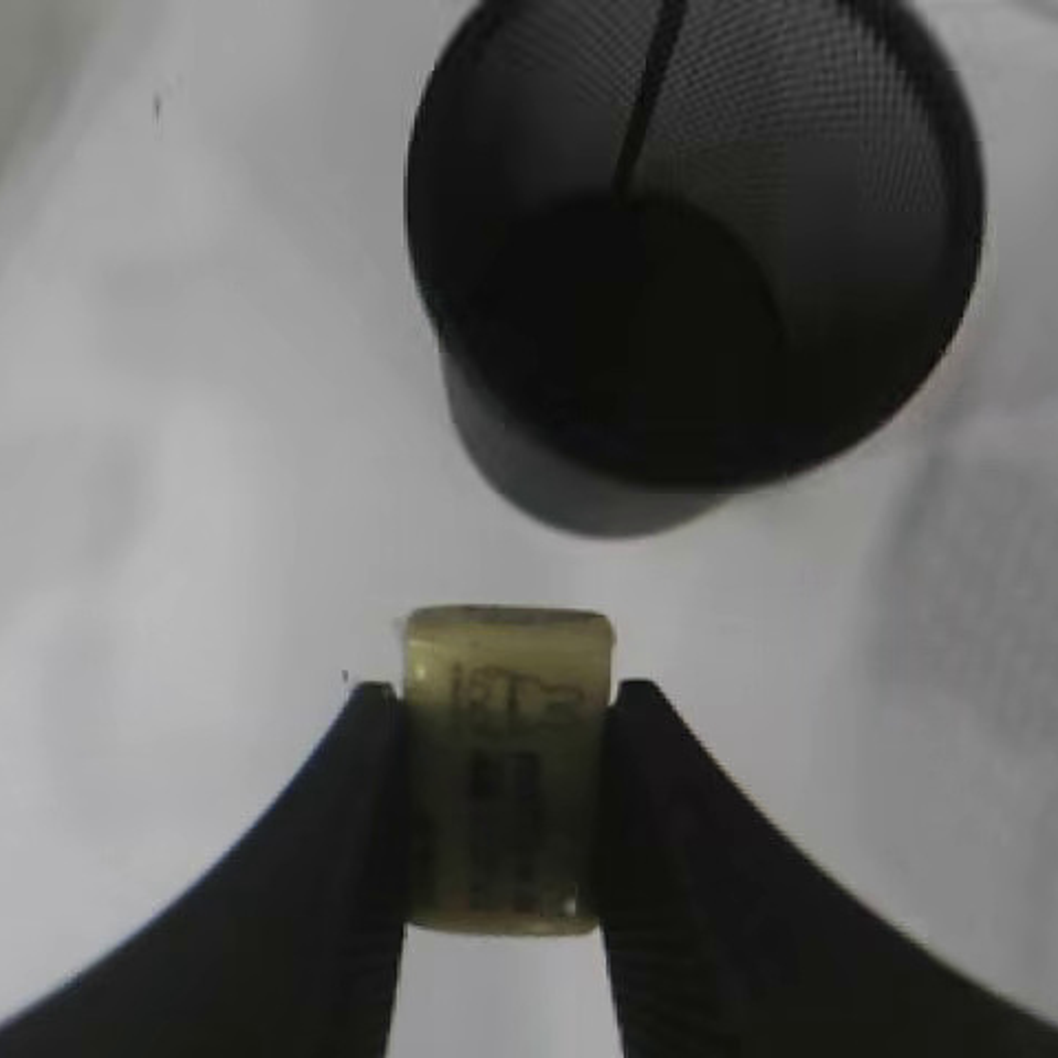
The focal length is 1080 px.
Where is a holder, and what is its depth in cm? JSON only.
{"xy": [695, 243], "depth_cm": 24.4}
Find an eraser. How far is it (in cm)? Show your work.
Pixel: (505, 774)
Edges: (494, 936), (509, 608)
Apparent size = √((509 − 494)² + (936 − 608)²) = 328 px
Physical size ≈ 3.4 cm
Depth = focal length × physical size ÷ apparent size = 1080 × 3.4 ÷ 328 = 11.2 cm
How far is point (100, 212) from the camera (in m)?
0.255
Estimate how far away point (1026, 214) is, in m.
0.253
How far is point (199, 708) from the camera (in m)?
0.245
